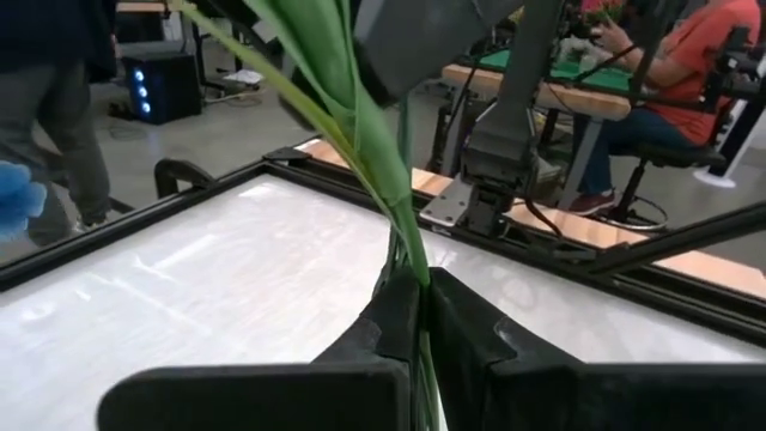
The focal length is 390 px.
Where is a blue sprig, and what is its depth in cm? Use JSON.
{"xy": [22, 193], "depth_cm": 19.1}
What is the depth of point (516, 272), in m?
0.473
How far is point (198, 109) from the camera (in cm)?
323.0
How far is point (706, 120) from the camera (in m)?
1.595
